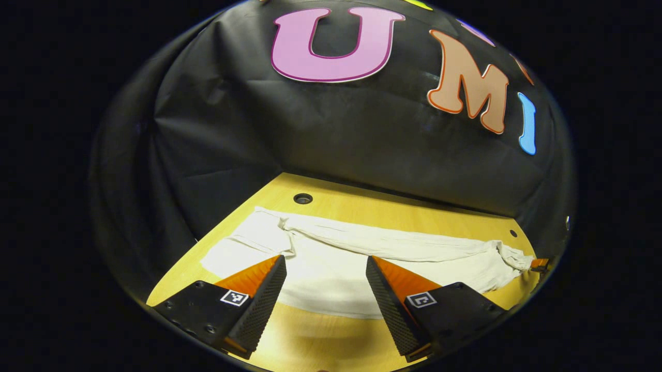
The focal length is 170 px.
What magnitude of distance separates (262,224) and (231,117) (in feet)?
1.20

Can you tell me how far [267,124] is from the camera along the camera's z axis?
1.320 feet

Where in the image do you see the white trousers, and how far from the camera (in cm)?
[362, 258], 29.1 cm

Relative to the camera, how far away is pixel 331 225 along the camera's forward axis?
0.36m

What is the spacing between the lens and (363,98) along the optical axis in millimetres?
301

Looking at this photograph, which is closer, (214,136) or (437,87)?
(437,87)

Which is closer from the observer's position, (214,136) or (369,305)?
(369,305)

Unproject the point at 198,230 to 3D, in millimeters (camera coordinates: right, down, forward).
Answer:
(-574, 205, 527)

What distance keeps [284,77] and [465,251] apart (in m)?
0.65

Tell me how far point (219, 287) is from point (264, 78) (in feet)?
1.48

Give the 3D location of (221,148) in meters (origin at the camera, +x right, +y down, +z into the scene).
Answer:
(-0.349, -0.149, 0.429)

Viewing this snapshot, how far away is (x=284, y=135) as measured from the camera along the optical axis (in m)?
0.42

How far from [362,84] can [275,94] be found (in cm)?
20.7

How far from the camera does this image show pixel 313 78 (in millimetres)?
285

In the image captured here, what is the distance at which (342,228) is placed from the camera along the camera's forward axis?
1.162ft

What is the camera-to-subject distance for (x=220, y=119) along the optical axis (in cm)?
37.4

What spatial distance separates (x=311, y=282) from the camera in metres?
0.24

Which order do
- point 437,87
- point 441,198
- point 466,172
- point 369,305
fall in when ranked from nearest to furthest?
point 369,305 < point 437,87 < point 466,172 < point 441,198
